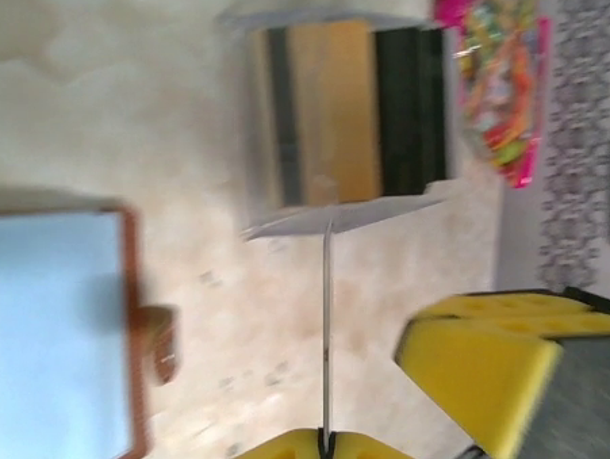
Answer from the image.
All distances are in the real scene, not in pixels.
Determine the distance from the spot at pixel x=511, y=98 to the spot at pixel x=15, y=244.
I'd say 446 mm.
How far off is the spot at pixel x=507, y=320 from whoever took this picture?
The camera is 148 mm from the spot at pixel x=507, y=320.
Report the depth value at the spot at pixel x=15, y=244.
I'd say 177 mm.
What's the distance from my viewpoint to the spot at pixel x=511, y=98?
494 mm.
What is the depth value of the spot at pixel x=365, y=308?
Looks like 384 mm.
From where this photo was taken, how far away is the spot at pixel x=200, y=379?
Approximately 252 mm.
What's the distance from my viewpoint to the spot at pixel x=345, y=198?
I'd say 268 mm.
